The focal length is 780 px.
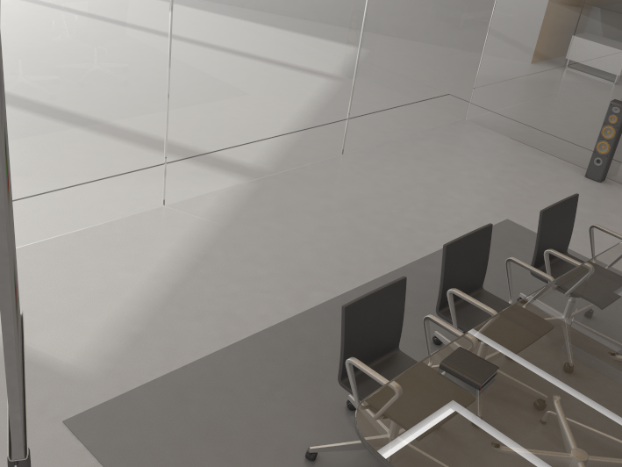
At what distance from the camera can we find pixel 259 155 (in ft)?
19.7

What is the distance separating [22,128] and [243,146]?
180cm

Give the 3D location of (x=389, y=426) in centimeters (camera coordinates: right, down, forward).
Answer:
(28, 68, 275)

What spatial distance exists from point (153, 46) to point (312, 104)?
5.43 ft

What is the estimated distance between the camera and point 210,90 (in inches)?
211

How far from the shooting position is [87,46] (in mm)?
4541

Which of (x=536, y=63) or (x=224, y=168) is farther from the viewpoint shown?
(x=536, y=63)

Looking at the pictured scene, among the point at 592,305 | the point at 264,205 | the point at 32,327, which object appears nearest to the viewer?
the point at 592,305

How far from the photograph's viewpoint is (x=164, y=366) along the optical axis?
398cm

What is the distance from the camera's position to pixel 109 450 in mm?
3415

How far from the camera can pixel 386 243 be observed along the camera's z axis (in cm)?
546

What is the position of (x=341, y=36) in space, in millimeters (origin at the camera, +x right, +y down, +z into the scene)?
(236, -1525, 6097)

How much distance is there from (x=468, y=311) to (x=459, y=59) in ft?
13.1

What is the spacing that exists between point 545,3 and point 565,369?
4803 millimetres

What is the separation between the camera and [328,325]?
4.49 m

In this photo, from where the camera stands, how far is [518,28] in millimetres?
7333

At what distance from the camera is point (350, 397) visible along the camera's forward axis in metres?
3.84

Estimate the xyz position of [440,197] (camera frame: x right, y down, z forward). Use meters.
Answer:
(1.03, -0.28, 6.25)

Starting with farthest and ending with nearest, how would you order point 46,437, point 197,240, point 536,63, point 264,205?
point 536,63
point 264,205
point 197,240
point 46,437

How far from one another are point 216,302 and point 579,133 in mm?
4185

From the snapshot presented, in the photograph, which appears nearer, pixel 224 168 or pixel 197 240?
pixel 197 240

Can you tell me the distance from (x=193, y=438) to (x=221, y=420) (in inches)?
7.2
